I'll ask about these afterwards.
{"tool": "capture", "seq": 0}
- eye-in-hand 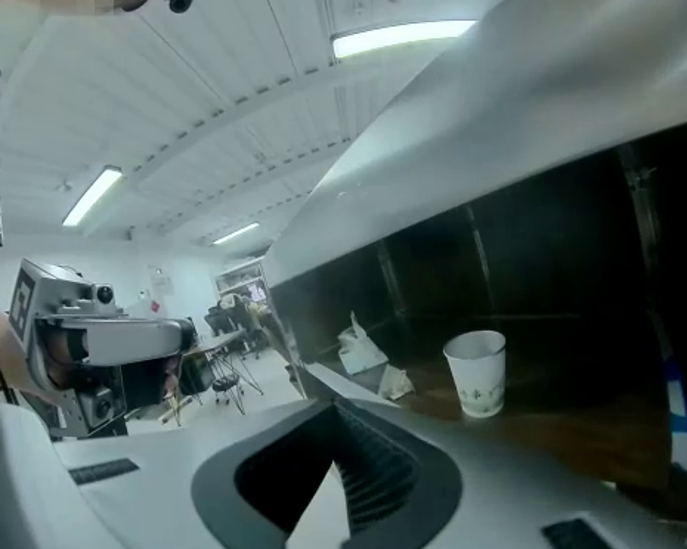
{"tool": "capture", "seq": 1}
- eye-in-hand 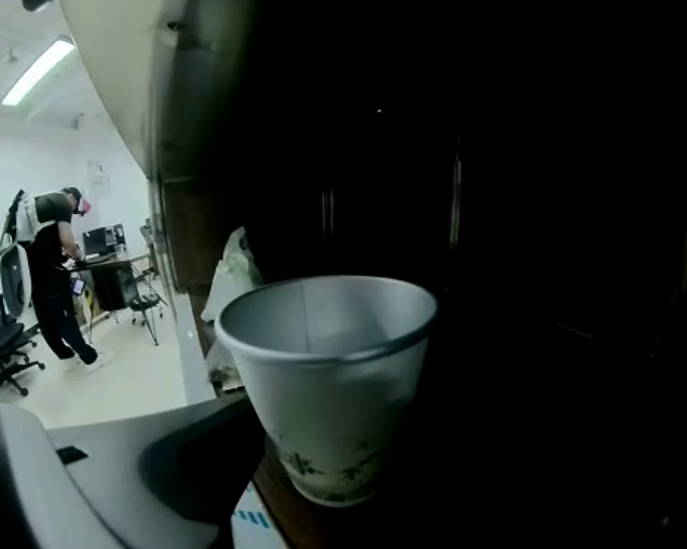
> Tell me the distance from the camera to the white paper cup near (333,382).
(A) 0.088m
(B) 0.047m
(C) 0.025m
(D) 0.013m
B
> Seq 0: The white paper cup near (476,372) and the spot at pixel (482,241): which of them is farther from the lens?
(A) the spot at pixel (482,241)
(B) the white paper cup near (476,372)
A
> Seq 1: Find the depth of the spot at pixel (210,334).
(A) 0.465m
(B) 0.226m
B
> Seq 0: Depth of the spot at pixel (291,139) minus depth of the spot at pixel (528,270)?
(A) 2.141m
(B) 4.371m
A
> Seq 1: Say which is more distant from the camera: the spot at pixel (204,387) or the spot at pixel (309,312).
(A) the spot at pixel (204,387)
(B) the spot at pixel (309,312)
A
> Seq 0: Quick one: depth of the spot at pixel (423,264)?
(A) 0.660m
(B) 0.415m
A
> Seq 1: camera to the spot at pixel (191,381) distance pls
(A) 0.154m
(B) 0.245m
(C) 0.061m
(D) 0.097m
A
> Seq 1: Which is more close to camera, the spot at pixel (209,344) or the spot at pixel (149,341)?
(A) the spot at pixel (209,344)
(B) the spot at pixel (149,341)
A
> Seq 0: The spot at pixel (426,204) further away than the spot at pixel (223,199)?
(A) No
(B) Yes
A
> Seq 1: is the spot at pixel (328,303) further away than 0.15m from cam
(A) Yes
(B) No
B
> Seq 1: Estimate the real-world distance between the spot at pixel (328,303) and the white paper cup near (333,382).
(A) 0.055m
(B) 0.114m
A
